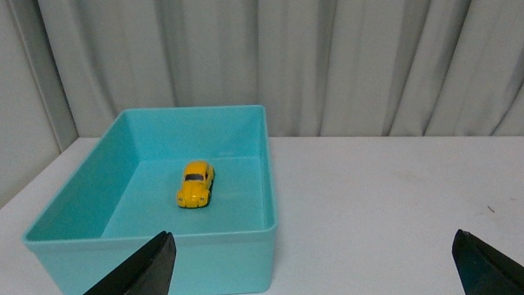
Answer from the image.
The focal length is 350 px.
- Is the yellow beetle toy at (195,185) beyond where the jaws end up after a 10 centimeters advance along their pointing direction?
1) No
2) Yes
- 2)
- Could you work out how far sideways the hand has to go to line up with the yellow beetle toy at (195,185)?
1) 12.5 centimeters left
2) 12.5 centimeters right
- 1)
